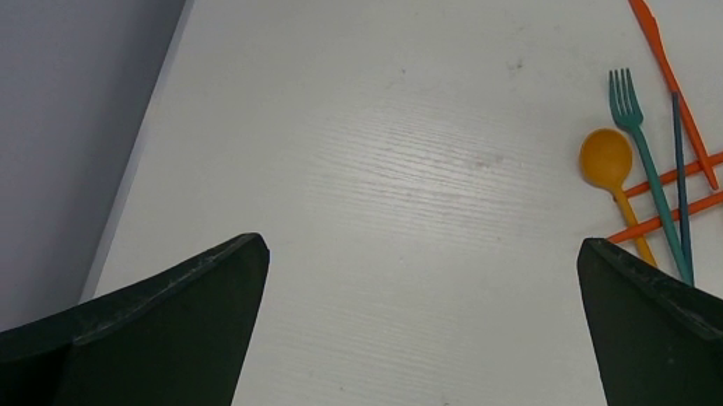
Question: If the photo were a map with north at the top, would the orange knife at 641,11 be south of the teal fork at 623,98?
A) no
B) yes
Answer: A)

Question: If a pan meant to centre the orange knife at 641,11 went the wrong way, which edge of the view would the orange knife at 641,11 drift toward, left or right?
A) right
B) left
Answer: A)

